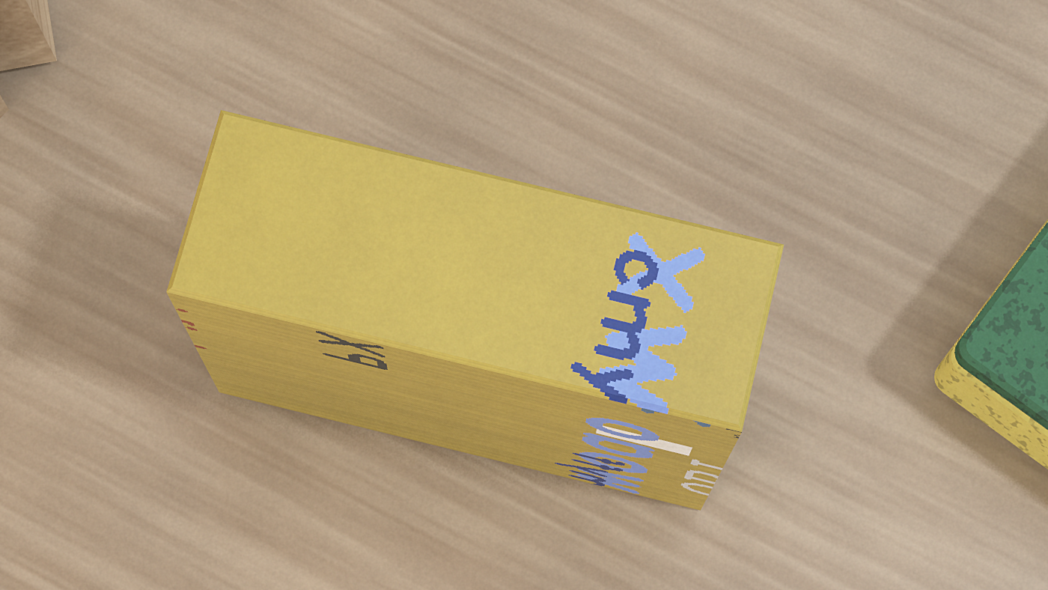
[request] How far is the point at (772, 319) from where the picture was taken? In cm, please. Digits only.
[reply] 41.1
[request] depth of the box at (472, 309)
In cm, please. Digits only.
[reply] 33.9
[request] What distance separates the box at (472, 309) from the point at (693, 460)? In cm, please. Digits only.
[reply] 4.9
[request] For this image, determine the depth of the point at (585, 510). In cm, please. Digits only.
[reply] 40.2
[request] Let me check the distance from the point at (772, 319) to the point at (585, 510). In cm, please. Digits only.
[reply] 4.9
